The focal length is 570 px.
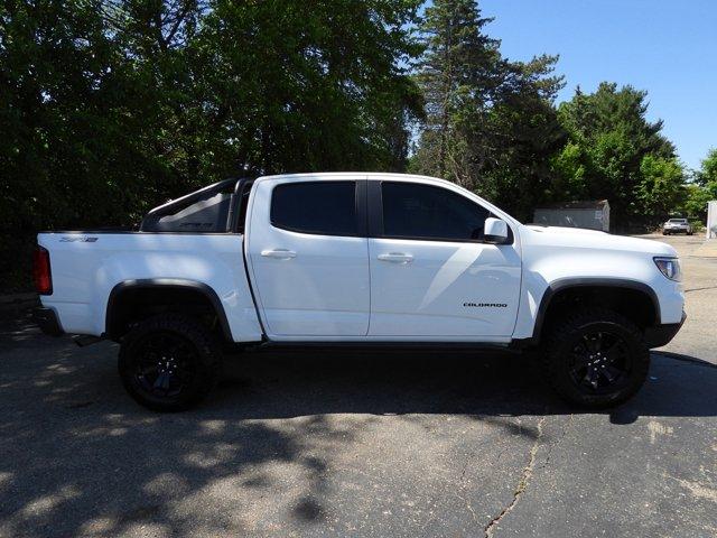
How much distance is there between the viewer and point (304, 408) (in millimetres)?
4539

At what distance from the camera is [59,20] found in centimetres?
781

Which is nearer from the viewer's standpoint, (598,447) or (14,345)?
(598,447)

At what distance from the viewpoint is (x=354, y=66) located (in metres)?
15.7

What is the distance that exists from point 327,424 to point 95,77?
685 cm

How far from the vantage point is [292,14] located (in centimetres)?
1245

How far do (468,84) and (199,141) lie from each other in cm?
3130

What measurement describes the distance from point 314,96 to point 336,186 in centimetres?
929

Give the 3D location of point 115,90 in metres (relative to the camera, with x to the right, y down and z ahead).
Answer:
(-3.51, -2.59, 8.31)

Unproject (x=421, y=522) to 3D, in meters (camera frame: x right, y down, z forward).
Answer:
(0.32, 1.30, 2.95)

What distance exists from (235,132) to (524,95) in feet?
109

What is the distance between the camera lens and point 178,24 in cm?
1179

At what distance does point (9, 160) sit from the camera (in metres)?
7.79

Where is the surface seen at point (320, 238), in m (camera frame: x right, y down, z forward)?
(-0.29, -0.23, 4.36)

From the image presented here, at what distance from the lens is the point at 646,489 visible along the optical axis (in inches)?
130

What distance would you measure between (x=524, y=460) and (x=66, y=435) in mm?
3105

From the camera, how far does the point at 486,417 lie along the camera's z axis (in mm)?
4359

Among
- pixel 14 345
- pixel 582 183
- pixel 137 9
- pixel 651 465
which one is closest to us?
pixel 651 465

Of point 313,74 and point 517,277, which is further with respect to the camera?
point 313,74

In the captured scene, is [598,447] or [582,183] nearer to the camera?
[598,447]

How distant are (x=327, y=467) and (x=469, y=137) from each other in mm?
41420

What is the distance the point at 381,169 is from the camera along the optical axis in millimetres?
18484

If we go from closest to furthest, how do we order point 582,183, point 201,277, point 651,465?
point 651,465 < point 201,277 < point 582,183
